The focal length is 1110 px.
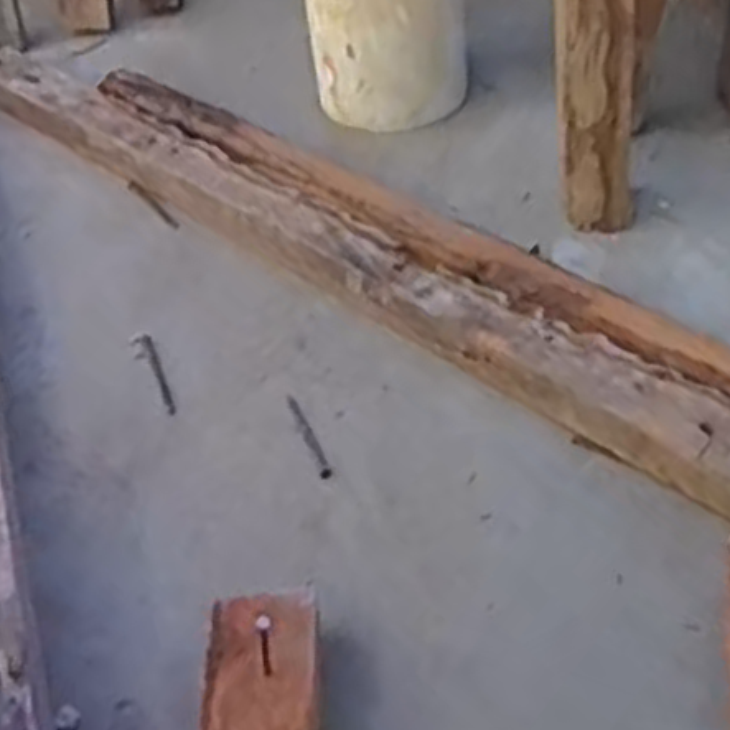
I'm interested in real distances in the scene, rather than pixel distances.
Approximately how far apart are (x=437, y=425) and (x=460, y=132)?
0.446 meters

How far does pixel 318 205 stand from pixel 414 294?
0.166 m

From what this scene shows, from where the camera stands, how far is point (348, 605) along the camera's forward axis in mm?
741

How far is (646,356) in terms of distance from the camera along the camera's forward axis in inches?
32.08

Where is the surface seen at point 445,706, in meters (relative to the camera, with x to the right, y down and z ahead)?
(0.049, 0.207, 0.679)

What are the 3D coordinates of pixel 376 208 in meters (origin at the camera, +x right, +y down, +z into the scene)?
(0.011, -0.144, 1.023)

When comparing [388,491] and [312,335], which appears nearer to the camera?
[388,491]

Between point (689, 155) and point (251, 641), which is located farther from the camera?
point (689, 155)

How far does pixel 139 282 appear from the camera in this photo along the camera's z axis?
104.6 cm

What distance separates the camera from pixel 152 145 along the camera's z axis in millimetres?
1138

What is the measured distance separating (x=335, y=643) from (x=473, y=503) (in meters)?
0.142

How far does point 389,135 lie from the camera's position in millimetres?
1213

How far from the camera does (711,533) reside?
2.396 feet

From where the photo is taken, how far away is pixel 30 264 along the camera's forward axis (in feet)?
3.569

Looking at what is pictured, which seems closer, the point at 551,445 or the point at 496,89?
the point at 551,445

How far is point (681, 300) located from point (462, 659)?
0.394m

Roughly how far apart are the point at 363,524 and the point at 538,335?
7.68 inches

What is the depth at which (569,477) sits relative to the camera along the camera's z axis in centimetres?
79.7

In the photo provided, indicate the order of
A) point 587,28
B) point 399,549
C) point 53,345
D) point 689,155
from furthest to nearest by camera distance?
point 689,155
point 53,345
point 587,28
point 399,549

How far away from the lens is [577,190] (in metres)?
1.005

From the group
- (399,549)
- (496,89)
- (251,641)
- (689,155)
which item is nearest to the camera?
(251,641)

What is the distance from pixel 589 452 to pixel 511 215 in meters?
0.324

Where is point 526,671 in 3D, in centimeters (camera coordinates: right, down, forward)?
(9.9, 18.9, 68.4)
